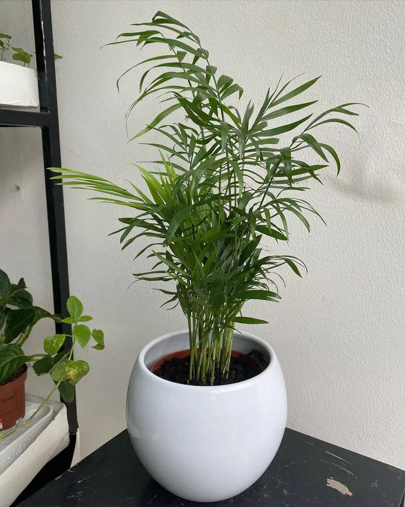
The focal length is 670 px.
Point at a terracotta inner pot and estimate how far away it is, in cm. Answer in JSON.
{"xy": [182, 356], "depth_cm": 76.5}
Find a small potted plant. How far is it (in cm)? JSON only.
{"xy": [211, 260], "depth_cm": 66.5}
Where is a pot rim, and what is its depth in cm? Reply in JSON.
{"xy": [205, 386], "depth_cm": 64.6}
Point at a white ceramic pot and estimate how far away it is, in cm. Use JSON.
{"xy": [205, 424], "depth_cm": 64.2}
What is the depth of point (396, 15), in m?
0.743
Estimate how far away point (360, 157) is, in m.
0.783
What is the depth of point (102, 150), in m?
0.935
